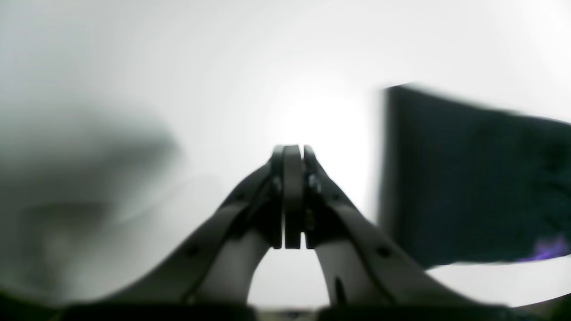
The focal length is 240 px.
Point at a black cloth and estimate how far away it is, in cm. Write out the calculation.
Position in the image: (476, 190)
Endpoints: (473, 262), (482, 108)
Size in pixels = √((482 - 473)² + (262 - 108)²) = 154 px
Physical size ≈ 17.4 cm
Depth = focal length × physical size / size in pixels = 240 × 17.4 / 154 = 27.1 cm
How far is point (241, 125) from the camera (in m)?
0.20
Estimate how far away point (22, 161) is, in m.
0.16
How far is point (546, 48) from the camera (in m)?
0.28
